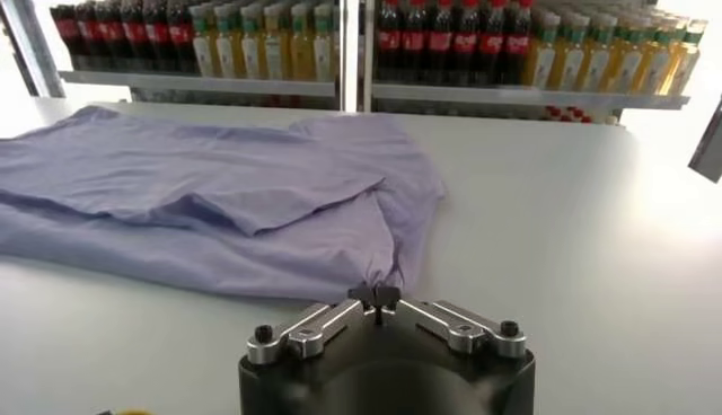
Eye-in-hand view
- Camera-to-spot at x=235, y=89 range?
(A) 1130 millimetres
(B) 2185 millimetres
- (A)
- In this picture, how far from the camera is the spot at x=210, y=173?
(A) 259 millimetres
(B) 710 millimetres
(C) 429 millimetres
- (C)
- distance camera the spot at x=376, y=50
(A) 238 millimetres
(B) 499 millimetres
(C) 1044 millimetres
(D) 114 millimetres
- (C)
